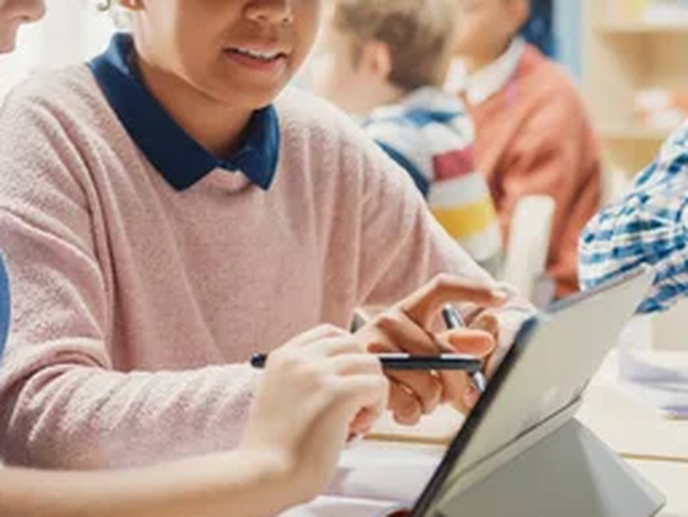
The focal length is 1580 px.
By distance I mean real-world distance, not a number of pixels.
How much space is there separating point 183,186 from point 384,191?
245mm

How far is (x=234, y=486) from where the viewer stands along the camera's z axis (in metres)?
0.95

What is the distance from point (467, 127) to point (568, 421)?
2.36 metres

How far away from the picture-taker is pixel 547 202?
3378mm

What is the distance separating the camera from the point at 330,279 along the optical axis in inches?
61.6

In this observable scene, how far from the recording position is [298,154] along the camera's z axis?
1523 millimetres

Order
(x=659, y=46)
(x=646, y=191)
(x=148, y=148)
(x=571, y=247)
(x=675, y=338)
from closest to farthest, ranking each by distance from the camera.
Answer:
(x=148, y=148) < (x=646, y=191) < (x=675, y=338) < (x=571, y=247) < (x=659, y=46)

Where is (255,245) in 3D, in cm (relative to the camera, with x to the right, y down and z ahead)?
(-8, -1, 145)

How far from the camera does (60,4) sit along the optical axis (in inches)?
158

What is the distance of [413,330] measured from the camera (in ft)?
3.92

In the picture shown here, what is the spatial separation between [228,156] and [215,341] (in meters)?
0.17

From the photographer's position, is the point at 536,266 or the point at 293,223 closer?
the point at 293,223

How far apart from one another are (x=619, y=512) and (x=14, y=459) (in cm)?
45

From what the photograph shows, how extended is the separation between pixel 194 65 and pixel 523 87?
9.96 ft

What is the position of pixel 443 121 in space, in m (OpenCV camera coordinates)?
(0.21, -0.30, 3.42)

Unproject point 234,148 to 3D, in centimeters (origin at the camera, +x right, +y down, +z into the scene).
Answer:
(-10, -10, 146)

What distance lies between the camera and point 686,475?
1229 mm

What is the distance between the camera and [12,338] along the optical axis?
48.0 inches

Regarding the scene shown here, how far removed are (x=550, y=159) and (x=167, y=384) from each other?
3113mm

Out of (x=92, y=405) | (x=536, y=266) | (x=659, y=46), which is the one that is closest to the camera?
(x=92, y=405)

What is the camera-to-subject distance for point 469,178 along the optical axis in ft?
10.8

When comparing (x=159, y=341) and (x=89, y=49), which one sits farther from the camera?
(x=89, y=49)
